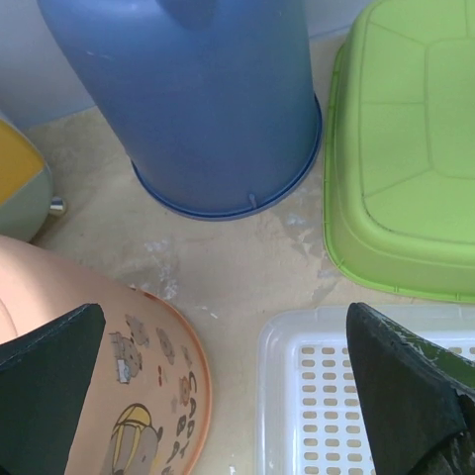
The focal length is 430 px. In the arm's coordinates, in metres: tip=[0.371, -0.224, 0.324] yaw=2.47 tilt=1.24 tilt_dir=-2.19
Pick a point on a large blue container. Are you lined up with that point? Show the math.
Large blue container: pixel (193, 66)
Going straight down, the gripper lands at: (277, 375)
Offset right in the image ≈ -0.042 m
Offset up in the image ≈ 0.196 m
Image right, in the arm's axes = (cos(yaw), sin(yaw)) = (cos(2.47), sin(2.47)) = (-0.783, 0.622)
Image up, in the arm's axes = (-sin(yaw), cos(yaw)) = (-0.622, -0.783)
Move = offset right * image right + offset up * image up = -0.042 * (-0.783, 0.622) + 0.196 * (-0.622, -0.783) = (-0.089, -0.180) m
New position = tip + move = (0.371, -0.224) + (-0.089, -0.180) = (0.282, -0.404) m
Distance to move = sqrt((-0.089)^2 + (-0.180)^2) = 0.201 m
Lined up (within 0.02 m)? 0.201 >= 0.02, so no
